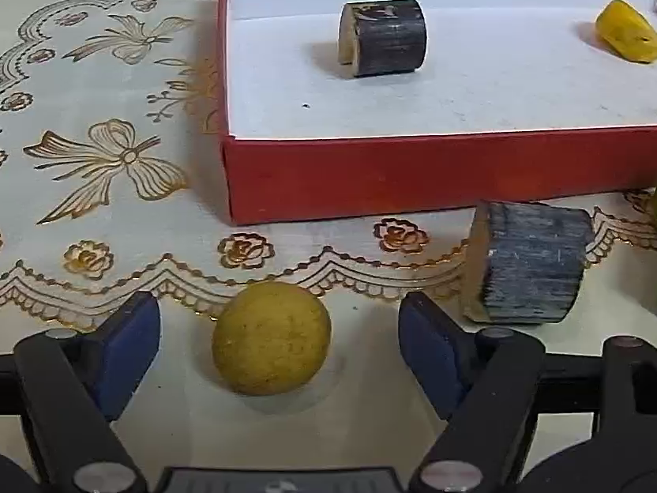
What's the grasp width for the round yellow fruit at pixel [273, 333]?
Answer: roughly 3.0cm
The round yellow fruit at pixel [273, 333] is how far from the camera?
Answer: roughly 13.8cm
